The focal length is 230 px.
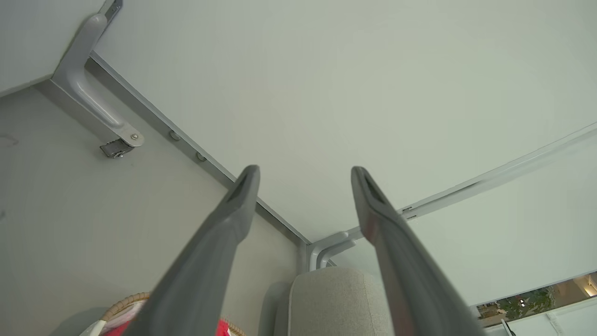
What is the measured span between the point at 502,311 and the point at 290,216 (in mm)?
4769

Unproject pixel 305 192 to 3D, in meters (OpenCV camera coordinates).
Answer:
(0.021, 0.111, 0.778)

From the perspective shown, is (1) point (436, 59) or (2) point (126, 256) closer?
(2) point (126, 256)

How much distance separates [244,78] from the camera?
21.79 inches

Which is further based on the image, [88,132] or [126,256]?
[88,132]

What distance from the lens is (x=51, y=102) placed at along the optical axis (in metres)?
0.46

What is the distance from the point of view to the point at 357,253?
987 mm

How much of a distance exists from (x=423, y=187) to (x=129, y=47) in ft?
3.02

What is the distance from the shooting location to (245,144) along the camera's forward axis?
26.32 inches

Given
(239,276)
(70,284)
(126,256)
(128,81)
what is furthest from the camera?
(239,276)

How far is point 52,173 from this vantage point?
0.41m

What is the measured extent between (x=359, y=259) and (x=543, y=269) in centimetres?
94.0

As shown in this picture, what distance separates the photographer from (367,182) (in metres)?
0.09

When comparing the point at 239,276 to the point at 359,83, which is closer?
the point at 359,83

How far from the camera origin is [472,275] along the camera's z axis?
1.08m

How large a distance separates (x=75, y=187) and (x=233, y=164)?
37.1 centimetres

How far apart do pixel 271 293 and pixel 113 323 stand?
0.51m

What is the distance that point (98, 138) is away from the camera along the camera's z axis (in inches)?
20.34

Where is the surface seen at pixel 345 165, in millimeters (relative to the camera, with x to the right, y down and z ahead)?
(144, 17, 707)

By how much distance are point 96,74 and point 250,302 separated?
2.474 feet

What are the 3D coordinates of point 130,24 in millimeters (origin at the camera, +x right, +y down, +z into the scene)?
(-373, -298, 483)

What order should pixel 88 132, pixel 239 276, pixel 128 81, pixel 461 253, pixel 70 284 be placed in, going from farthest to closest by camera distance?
1. pixel 461 253
2. pixel 239 276
3. pixel 128 81
4. pixel 88 132
5. pixel 70 284

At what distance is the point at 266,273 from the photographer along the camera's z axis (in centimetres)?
75.9
